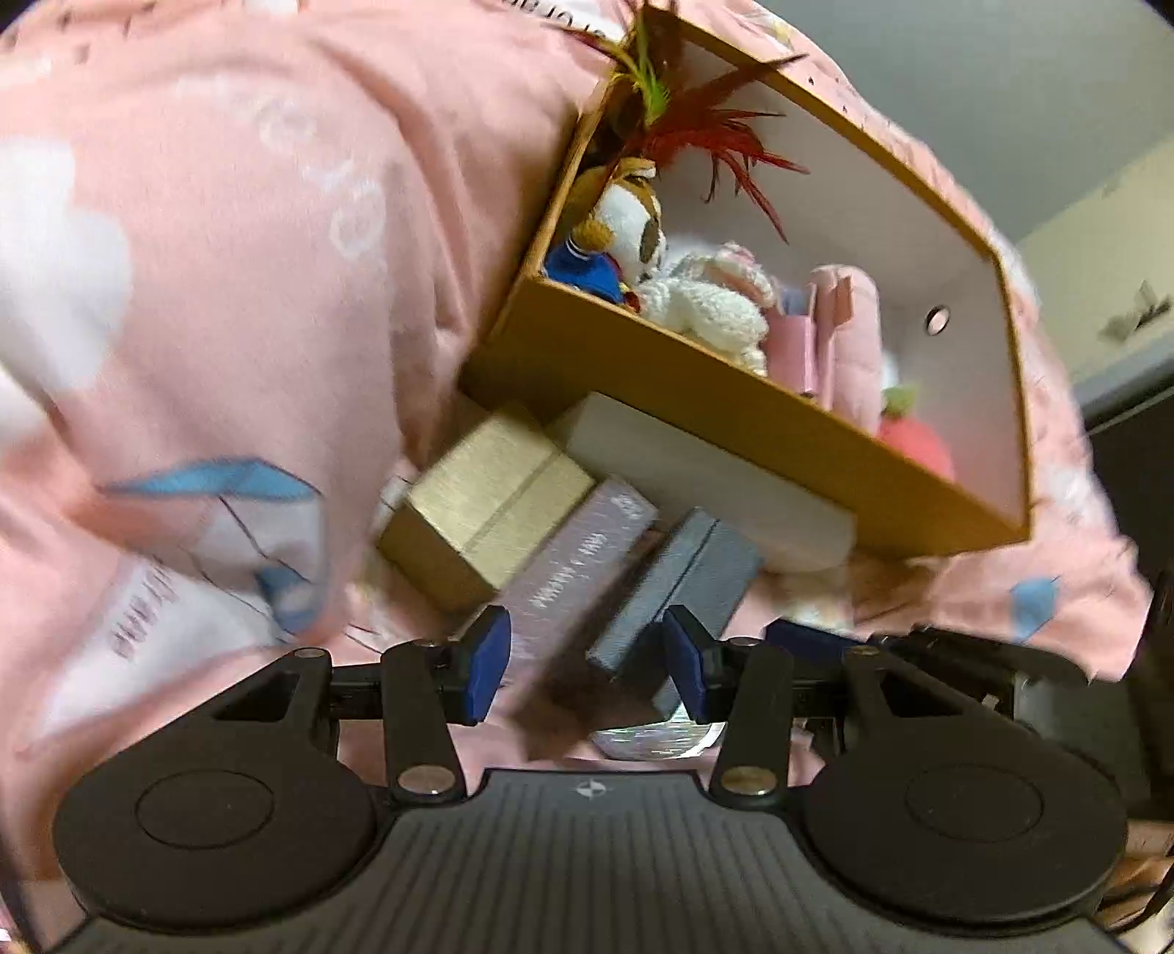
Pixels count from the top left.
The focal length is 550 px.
(1) Grasp planning: width of the gold box at column 486, row 505? (Unit: mm) Roughly is fine. Just the number.
Solution: 43
(2) Now determine: the gold box at column 486, row 505 or the pink blanket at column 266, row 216, which is farther from the camera?
Solution: gold box
(3) Can u tell how long the gold box at column 486, row 505 is
(Unit: mm) Roughly is fine. Just the number.
Solution: 73
